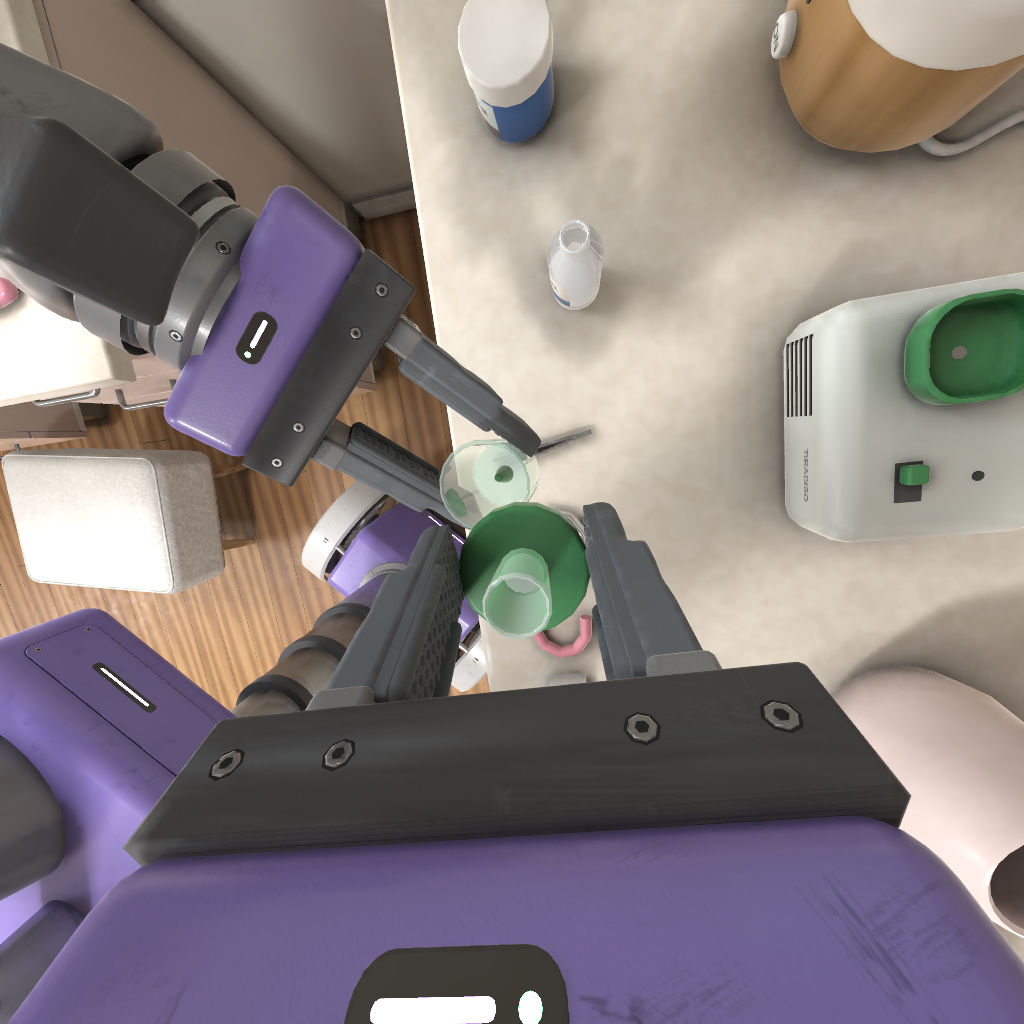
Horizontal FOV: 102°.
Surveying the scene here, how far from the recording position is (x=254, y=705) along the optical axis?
0.528m

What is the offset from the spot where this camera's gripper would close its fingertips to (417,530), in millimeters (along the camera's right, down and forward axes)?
(-240, 33, 878)

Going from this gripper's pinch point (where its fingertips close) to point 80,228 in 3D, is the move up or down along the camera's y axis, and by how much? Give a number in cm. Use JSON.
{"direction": "up", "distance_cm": 6.1}

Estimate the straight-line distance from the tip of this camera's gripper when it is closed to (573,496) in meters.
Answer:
0.208

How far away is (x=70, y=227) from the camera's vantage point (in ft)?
0.227

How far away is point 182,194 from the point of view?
0.122 m

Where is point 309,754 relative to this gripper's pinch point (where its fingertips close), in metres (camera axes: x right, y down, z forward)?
(-0.033, 0.022, -0.092)

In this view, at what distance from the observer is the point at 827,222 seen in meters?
0.287

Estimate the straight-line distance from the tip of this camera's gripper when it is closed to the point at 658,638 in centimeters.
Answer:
7.7

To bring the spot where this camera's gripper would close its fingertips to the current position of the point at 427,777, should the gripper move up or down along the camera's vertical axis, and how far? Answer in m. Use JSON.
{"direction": "down", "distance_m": 0.022}

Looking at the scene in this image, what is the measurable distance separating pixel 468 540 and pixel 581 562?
0.042 meters

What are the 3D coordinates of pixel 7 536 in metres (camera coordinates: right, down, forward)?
(-1.959, 0.095, 1.599)

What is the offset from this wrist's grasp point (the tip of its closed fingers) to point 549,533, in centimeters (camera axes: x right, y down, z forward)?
(1.0, -0.6, -0.6)

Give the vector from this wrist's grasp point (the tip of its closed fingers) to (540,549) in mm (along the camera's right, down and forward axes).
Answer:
(7, 0, -5)

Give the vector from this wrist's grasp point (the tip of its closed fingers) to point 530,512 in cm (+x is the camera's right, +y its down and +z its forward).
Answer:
(0.3, -1.3, -0.6)

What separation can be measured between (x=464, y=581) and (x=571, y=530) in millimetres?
44

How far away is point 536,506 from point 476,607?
0.144 ft

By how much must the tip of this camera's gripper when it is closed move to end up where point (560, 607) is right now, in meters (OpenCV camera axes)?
(0.014, 0.022, -0.002)

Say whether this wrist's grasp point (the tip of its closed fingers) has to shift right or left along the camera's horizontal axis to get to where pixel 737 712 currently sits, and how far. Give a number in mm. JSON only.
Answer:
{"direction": "right", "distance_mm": 27}

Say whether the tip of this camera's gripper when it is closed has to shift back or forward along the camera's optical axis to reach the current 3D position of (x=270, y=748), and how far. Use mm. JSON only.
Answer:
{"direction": "back", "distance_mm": 90}
